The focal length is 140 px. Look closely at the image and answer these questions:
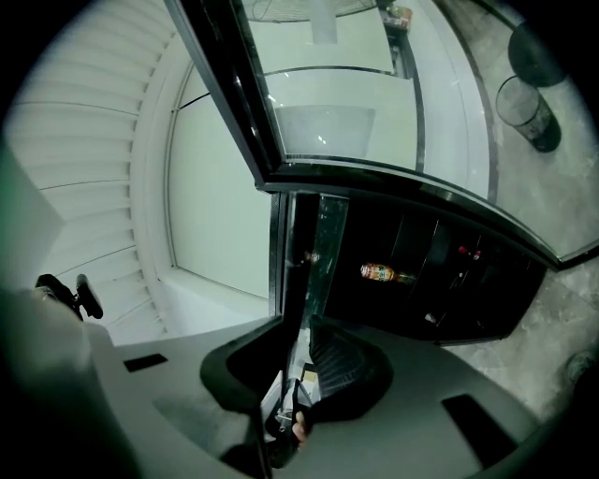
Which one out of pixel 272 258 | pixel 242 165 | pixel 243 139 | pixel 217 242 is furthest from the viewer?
pixel 217 242

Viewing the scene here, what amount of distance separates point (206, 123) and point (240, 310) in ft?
4.521

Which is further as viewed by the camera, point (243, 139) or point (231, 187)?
point (231, 187)

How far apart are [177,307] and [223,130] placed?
171.0 centimetres

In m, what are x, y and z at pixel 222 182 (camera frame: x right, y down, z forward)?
(-0.513, -0.388, 0.822)

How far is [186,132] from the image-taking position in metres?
0.779

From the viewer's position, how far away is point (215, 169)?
0.808 m

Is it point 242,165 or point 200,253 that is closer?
point 242,165

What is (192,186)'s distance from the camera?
0.894 metres

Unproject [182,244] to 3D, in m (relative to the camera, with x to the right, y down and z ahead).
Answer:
(-1.097, 0.027, 1.100)

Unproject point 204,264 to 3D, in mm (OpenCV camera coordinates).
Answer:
(-833, 196, 1086)

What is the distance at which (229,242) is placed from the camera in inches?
36.96

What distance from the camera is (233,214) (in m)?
0.866

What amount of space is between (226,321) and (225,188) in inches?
38.95

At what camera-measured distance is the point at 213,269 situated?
3.520 ft

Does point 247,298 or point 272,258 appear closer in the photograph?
point 272,258

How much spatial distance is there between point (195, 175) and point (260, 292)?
1.019 meters

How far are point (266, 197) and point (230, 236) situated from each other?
38.4cm

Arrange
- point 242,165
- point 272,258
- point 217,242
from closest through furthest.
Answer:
point 272,258 → point 242,165 → point 217,242

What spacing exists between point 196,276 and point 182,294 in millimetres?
217

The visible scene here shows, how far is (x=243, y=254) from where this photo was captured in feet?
3.075

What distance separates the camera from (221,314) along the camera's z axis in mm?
949

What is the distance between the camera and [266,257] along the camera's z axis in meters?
0.900
